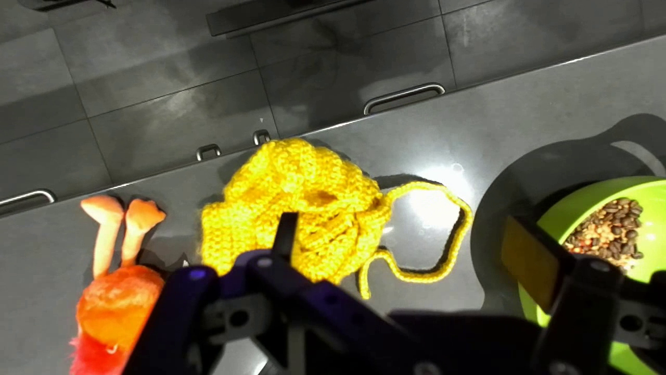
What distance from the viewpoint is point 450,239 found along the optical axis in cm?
38.6

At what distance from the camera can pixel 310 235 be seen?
331 millimetres

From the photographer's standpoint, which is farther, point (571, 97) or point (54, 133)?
point (54, 133)

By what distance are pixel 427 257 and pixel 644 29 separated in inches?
53.94

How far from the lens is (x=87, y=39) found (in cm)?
123.7

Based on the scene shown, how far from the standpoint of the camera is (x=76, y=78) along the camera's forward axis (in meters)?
1.263

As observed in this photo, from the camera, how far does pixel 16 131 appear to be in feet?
4.283

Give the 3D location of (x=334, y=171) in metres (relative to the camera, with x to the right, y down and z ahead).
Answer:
(0.001, -0.015, 0.326)

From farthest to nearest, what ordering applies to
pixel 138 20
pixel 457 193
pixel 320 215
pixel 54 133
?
1. pixel 54 133
2. pixel 138 20
3. pixel 457 193
4. pixel 320 215

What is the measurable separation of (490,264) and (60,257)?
0.447 meters

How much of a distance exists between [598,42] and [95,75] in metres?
1.648

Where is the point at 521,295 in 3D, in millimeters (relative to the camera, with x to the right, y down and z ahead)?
(171, 98, 348)

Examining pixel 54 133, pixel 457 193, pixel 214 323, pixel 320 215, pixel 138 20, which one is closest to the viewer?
pixel 214 323

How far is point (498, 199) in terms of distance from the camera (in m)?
0.378

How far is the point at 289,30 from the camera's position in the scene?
4.019 ft

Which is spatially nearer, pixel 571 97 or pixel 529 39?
pixel 571 97

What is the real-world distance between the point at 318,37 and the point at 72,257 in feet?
3.361

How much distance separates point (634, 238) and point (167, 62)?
4.246 feet

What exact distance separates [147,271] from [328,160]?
0.698ft

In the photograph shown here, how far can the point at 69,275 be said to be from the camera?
0.404 m

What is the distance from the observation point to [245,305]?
0.111 meters

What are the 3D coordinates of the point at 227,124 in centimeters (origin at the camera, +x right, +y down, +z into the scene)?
(-36.0, -21.5, 128.4)

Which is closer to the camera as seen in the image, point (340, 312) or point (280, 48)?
point (340, 312)
